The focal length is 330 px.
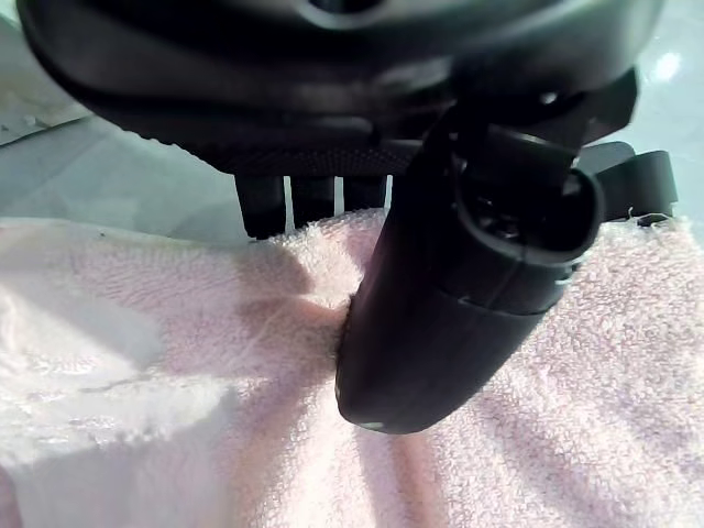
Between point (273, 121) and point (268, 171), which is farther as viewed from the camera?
point (268, 171)

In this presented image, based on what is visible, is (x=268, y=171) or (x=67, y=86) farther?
(x=268, y=171)

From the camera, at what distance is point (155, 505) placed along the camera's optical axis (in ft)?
0.404

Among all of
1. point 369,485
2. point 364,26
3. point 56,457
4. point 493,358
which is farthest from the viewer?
point 56,457

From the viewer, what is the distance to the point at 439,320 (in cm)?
6.1

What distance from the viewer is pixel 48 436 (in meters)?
0.136

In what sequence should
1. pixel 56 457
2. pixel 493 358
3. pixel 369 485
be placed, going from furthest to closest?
pixel 56 457
pixel 369 485
pixel 493 358

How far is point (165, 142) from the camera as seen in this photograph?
6.4 centimetres

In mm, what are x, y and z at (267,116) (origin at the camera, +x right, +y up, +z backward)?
(-16, 27, -55)

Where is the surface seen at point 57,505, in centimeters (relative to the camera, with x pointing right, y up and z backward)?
(-12.7, -9.3, -13.3)

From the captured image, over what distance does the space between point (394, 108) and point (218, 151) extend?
0.038 meters

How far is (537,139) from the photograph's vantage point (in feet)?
0.167

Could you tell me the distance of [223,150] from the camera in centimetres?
6.6

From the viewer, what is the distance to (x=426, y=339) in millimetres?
62

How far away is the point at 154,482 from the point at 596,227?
0.160 meters

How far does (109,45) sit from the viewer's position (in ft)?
0.149

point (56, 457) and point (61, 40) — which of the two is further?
point (56, 457)

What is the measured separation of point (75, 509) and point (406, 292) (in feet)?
0.559

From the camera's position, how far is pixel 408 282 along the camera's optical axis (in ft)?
0.208

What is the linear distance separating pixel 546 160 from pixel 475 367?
0.125 feet

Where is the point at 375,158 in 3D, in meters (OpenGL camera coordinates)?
(0.002, 0.024, -0.068)

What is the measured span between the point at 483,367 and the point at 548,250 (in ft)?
0.080
